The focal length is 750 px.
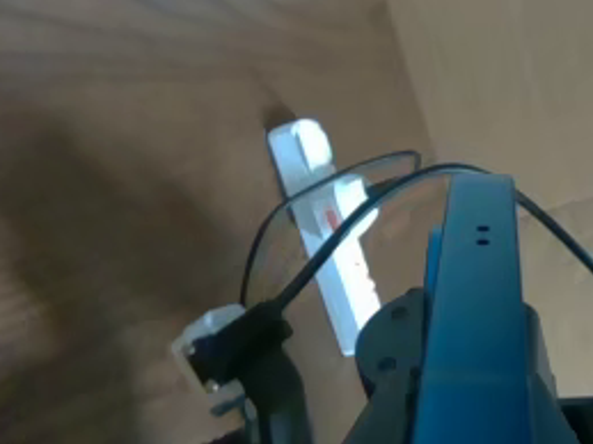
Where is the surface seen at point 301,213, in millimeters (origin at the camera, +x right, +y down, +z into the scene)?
(7, -7, 641)

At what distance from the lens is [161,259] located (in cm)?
50.0

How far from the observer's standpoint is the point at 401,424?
7.8 centimetres

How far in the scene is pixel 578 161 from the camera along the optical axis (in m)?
0.931

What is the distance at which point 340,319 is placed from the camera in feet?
2.152

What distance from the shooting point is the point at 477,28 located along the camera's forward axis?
3.150 feet

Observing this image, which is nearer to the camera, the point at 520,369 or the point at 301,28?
the point at 520,369

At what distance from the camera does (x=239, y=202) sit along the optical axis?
589mm

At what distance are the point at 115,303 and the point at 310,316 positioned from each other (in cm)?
21.2

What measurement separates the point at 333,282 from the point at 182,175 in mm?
176

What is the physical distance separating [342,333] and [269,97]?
0.215 metres

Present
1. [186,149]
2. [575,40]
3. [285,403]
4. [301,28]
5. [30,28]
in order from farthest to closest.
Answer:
1. [575,40]
2. [301,28]
3. [186,149]
4. [30,28]
5. [285,403]

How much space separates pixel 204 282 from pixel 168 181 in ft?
0.235

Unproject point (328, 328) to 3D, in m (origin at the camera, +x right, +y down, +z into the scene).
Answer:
(0.030, 0.090, 0.655)

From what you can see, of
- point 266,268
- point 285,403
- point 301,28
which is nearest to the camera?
point 285,403

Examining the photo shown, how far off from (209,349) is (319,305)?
1.029ft

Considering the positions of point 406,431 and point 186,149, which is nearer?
point 406,431

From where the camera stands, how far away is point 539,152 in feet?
3.128

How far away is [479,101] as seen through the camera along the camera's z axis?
978 mm

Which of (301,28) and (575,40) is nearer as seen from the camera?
(301,28)

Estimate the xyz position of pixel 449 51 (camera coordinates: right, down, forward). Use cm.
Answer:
(20.7, -23.2, 98.5)

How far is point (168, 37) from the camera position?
0.562 m

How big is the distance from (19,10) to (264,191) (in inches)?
9.38
